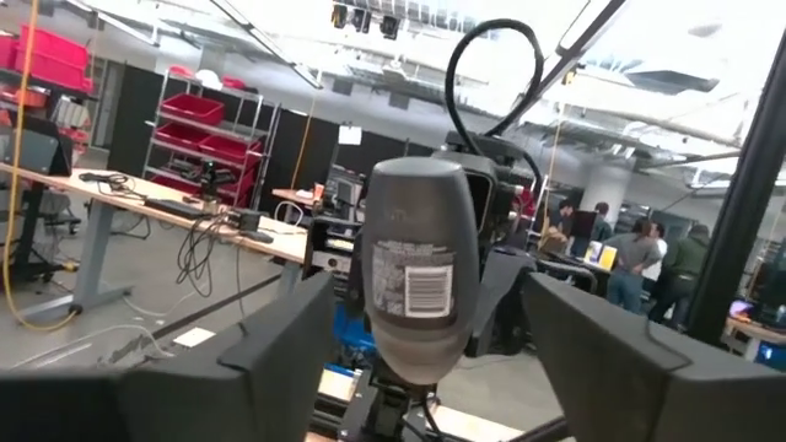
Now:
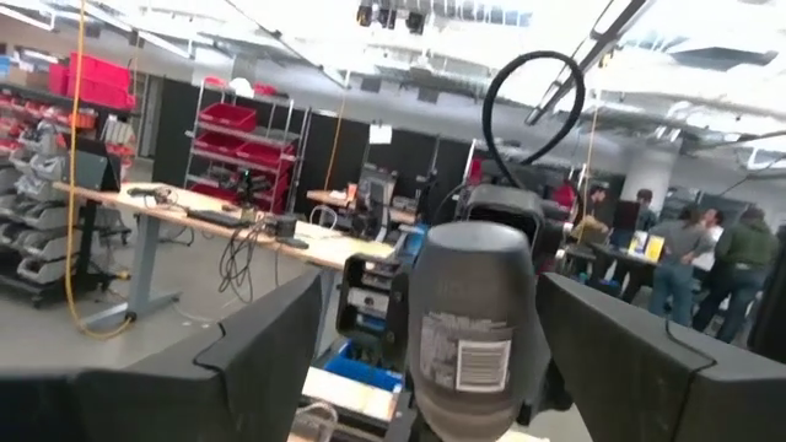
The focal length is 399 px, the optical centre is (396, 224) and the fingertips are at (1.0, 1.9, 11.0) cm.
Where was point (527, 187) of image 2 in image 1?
[486, 154]
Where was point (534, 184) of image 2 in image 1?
[494, 155]
